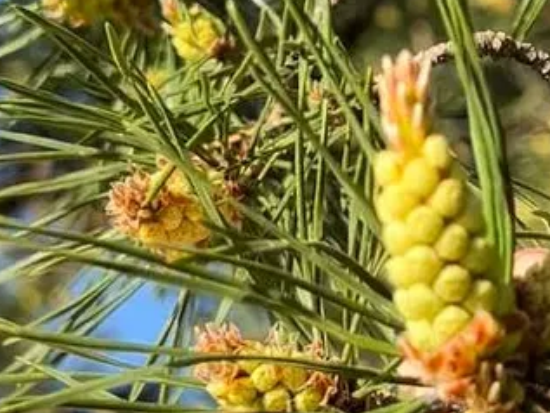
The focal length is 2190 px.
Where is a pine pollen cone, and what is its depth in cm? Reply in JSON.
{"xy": [434, 247], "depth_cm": 26.8}
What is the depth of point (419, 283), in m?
0.271
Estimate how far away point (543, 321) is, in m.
0.283
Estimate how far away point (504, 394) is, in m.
0.279
